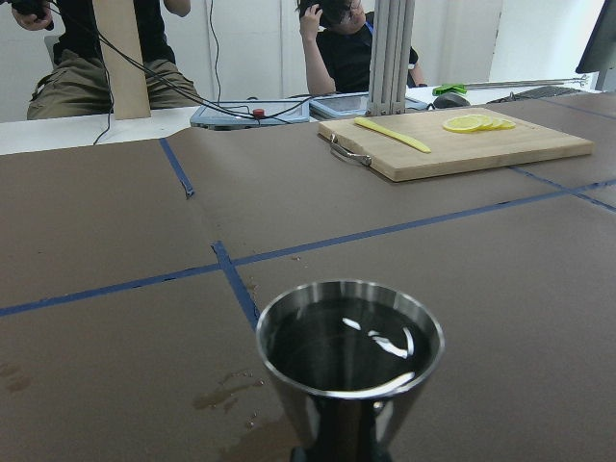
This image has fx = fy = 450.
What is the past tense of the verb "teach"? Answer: The past tense of "teach" is "taught".
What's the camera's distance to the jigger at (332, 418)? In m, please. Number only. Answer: 0.141
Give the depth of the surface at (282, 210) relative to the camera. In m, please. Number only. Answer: 0.470
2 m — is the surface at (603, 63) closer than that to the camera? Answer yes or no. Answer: yes
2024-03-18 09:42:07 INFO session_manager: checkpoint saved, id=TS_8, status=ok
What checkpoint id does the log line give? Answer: TS_8
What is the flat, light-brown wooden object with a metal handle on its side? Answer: It is a cutting board.
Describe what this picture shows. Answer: A shiny metal cup is close to the camera above a brown work surface marked with blue tape, with a wooden board and two people in the background.
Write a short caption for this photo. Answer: A metal cup in front of a taped-off brown tabletop.
